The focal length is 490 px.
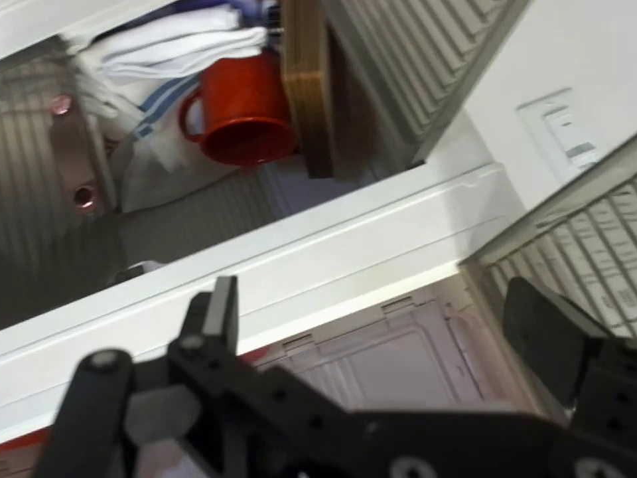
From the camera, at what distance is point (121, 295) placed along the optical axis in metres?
0.286

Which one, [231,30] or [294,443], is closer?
[294,443]

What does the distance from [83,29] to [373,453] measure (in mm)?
384

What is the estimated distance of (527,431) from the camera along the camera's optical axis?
95mm

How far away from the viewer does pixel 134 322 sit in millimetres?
282

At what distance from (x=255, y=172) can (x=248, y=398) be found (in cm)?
56.8

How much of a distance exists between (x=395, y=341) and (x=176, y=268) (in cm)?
34.0

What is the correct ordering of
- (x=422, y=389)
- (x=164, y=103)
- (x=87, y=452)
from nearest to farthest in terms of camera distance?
(x=87, y=452) → (x=164, y=103) → (x=422, y=389)

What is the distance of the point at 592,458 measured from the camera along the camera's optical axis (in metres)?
0.078

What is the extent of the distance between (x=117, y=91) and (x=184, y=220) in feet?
0.770

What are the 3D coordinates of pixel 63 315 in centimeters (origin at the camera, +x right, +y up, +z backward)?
(-15.6, -4.7, -28.7)

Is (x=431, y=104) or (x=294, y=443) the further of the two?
(x=431, y=104)

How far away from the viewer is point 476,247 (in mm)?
274

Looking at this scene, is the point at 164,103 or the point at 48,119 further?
the point at 164,103

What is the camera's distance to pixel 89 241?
0.311 meters

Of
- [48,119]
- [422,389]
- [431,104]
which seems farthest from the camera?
[422,389]

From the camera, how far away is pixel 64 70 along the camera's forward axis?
34.6 cm

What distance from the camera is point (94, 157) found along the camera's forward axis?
0.323 metres

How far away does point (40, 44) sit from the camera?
34.4cm

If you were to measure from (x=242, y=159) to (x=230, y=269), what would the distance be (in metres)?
0.205

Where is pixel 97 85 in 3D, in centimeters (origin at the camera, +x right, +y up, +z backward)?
(-18.3, 12.7, -39.1)

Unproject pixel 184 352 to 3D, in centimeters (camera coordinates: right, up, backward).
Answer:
(-3.1, -2.6, -11.0)

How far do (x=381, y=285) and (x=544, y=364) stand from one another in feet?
0.432
